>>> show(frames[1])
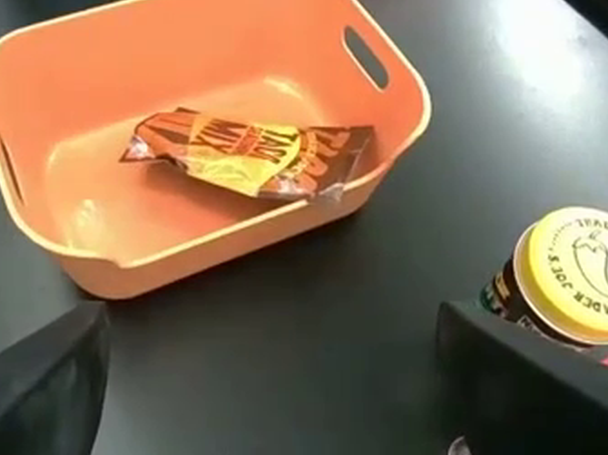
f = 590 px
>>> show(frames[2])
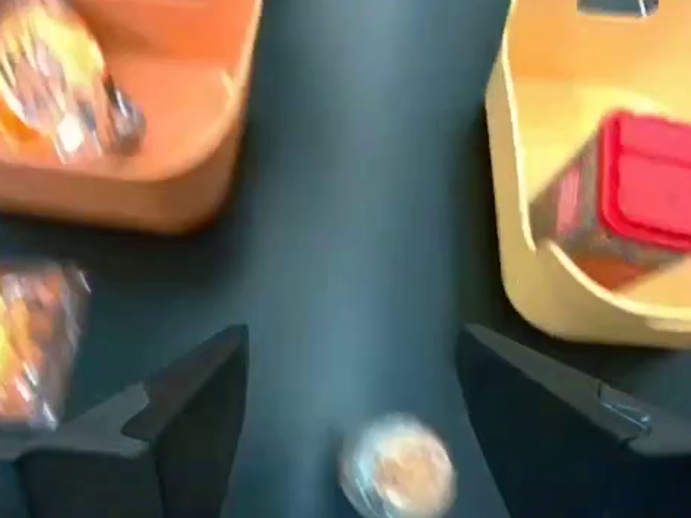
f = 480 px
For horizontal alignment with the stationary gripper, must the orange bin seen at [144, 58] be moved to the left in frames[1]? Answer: No.
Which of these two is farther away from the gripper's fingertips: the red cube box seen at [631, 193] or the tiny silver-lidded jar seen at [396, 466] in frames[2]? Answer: The red cube box.
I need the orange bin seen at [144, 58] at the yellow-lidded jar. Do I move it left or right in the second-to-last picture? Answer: Right.
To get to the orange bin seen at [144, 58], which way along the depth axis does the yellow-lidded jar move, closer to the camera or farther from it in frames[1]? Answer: Farther.
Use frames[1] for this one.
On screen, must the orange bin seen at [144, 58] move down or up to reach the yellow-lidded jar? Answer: Down.
